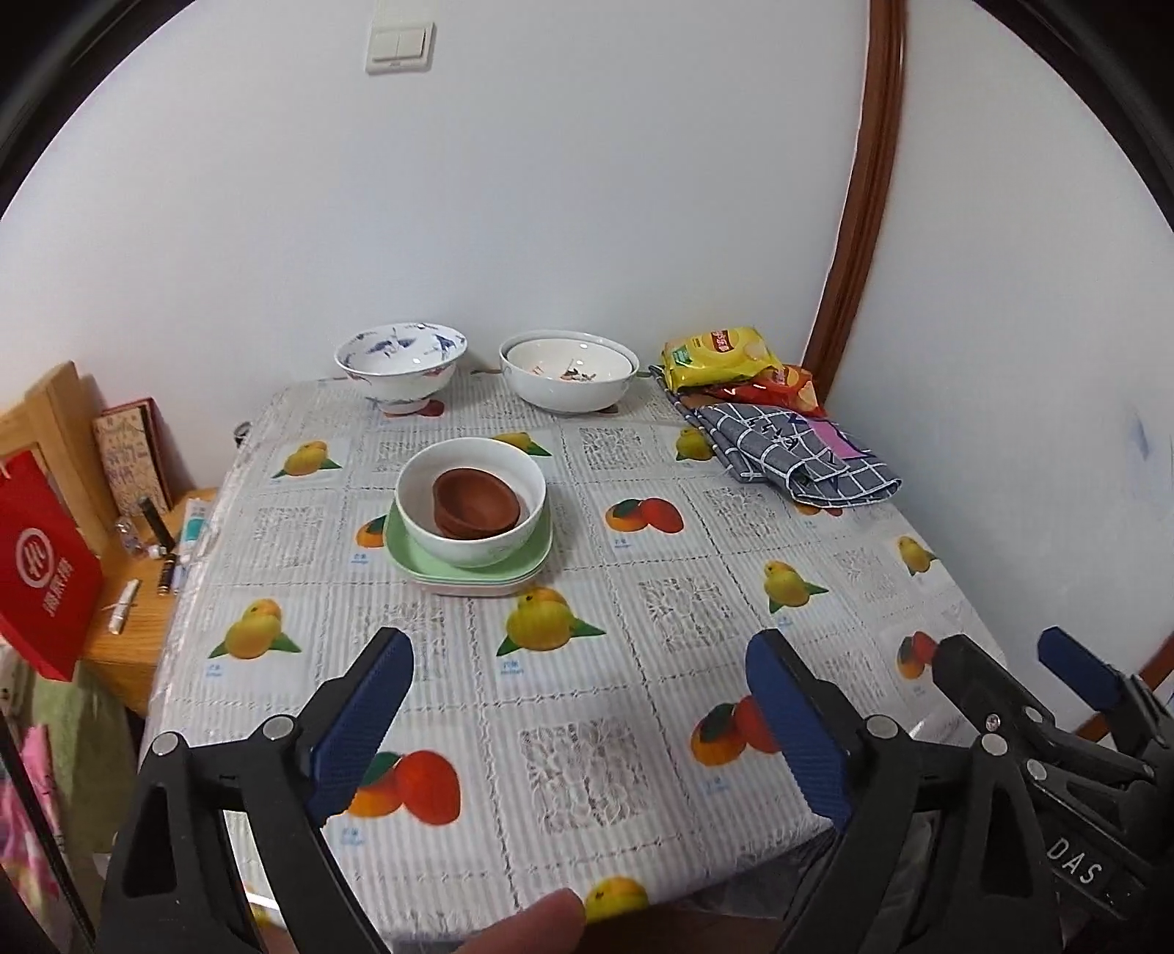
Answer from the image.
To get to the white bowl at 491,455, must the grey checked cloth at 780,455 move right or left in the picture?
left
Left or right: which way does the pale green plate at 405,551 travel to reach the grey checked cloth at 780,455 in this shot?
right
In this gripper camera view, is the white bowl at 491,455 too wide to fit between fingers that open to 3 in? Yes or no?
yes
